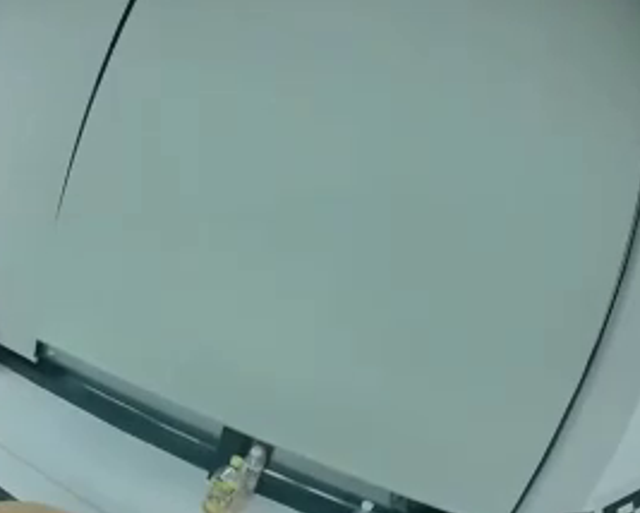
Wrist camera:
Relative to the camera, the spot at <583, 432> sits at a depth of 83.2 cm.
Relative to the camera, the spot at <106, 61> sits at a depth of 116.3 cm.
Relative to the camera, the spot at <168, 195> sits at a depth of 106.3 cm.
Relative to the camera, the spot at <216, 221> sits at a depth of 103.8 cm.
